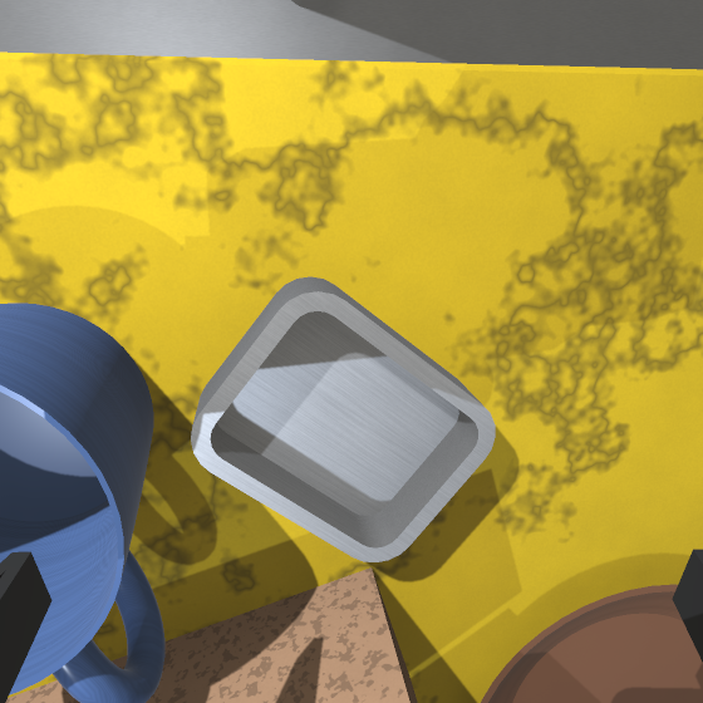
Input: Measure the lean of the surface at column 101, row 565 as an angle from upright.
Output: 4 degrees
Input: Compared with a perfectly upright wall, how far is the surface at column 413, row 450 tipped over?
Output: 90 degrees
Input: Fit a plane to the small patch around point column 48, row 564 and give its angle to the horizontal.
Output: 86 degrees
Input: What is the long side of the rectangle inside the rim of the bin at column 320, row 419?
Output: 65mm
